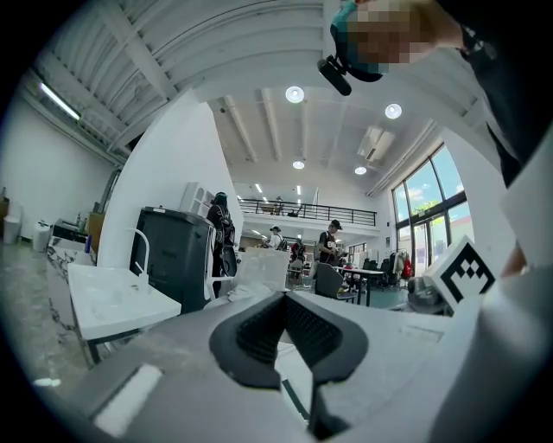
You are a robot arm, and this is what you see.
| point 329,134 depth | 4.63 meters |
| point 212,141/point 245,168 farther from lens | Point 245,168 |
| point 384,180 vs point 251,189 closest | Point 384,180 |
